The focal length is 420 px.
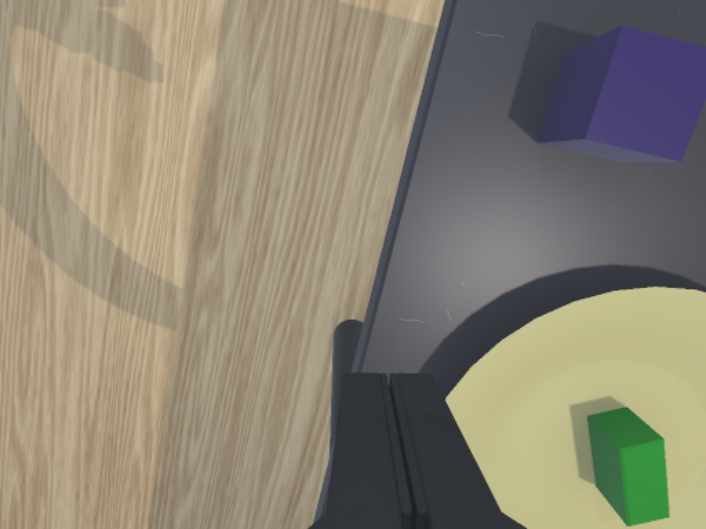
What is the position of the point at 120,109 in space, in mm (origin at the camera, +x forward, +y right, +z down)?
(894, -491, -328)

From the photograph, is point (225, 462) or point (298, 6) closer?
point (298, 6)

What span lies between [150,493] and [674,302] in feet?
4.230

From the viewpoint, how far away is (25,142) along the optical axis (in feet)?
2.966

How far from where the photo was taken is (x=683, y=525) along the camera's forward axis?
0.286 meters

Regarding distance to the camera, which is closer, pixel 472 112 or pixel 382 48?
pixel 472 112

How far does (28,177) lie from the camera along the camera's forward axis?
0.921m

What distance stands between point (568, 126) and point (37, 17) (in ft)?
3.508

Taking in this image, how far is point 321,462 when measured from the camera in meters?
1.120

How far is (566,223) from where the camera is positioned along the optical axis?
0.240 meters

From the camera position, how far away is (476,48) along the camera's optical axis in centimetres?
21.6

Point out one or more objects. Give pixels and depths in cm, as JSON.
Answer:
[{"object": "block", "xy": [628, 97], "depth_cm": 18.0}, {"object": "plate", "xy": [578, 379], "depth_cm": 25.9}]

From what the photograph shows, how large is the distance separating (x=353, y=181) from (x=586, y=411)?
750 millimetres

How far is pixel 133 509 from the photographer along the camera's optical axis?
3.728 ft

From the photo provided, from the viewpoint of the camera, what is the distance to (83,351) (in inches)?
40.29

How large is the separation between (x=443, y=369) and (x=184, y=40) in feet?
2.941

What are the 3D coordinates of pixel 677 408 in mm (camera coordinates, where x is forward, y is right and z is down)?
(267, 205, 91)

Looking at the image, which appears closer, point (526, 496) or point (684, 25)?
point (684, 25)
